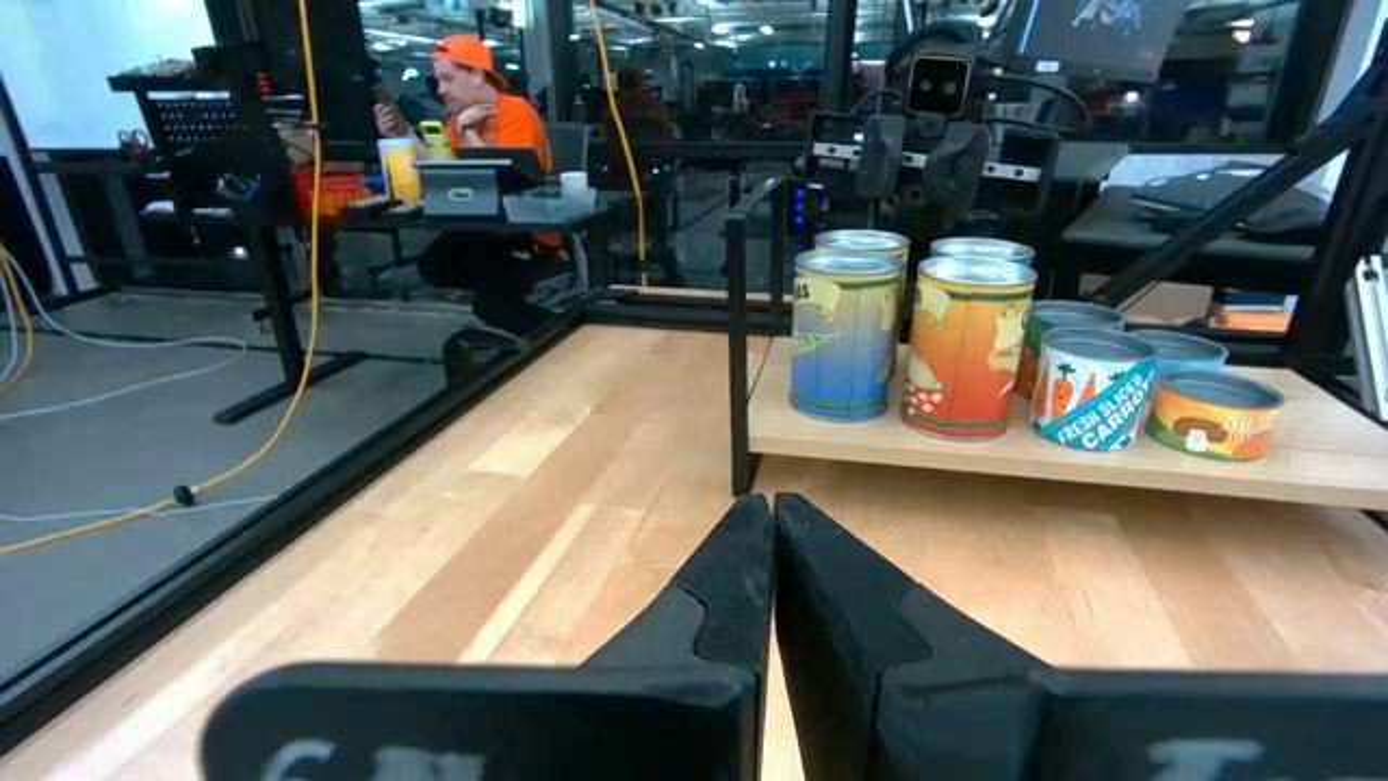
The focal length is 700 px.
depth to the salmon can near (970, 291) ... 40.4cm
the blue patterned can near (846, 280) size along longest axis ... 10.6cm
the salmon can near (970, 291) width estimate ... 6.4cm
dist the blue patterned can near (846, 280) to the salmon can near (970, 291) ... 7.1cm
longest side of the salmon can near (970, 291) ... 11.1cm
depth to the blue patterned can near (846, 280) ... 42.1cm
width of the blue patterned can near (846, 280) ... 6.3cm
